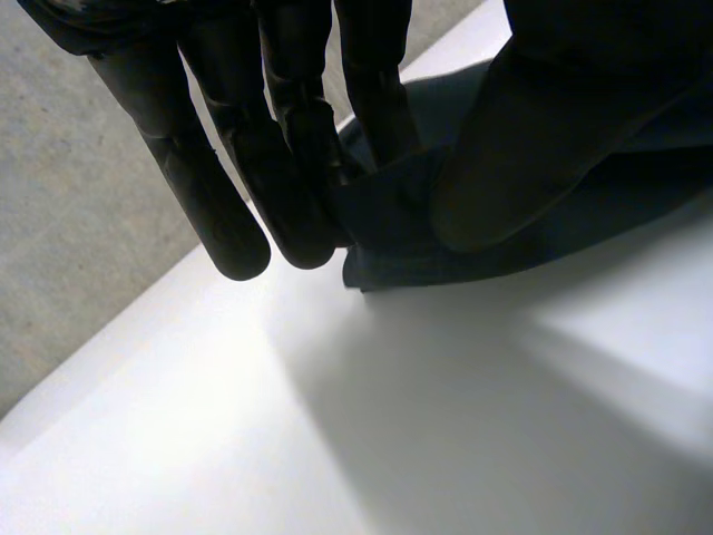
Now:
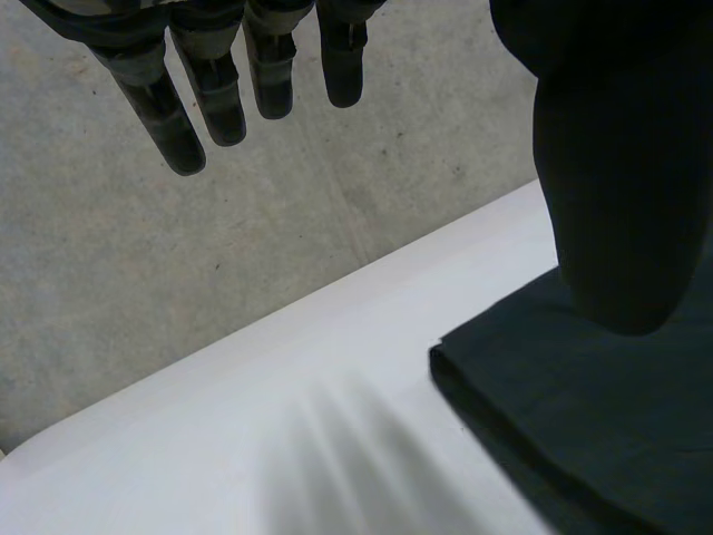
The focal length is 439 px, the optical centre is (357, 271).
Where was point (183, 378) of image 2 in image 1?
[168, 298]
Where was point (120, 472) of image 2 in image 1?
[124, 427]
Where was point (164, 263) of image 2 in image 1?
[95, 165]
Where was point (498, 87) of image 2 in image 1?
out of view
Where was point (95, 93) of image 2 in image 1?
out of view
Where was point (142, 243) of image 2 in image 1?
[55, 144]
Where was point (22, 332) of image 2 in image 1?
out of view
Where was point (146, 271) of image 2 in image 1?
[75, 180]
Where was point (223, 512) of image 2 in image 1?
[288, 456]
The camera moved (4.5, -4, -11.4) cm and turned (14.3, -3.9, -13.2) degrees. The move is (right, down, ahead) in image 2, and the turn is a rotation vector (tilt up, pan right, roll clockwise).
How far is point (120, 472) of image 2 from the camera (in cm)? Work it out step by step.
In image 1: (124, 427)
Lens distortion: small
Corrected for the turn = (124, 427) rotated by (-14.3, 3.9, 13.2) degrees = (93, 493)
Shift in x = 93 − 120 = -27 px
Pixels from centre = 93 − 357 = -264 px
Depth = (focal length × move right − pixels from centre × move ahead) ÷ shift = (439 × 4.5 − (-264) × (-11.4)) ÷ (-27) = (1975.5 − 3009.6) ÷ (-27) = -1034.1 ÷ (-27) = 38.3 cm
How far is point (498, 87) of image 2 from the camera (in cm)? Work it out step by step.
In image 1: out of view, so can't triangulate
Depth by eye ≈ 74.3 cm
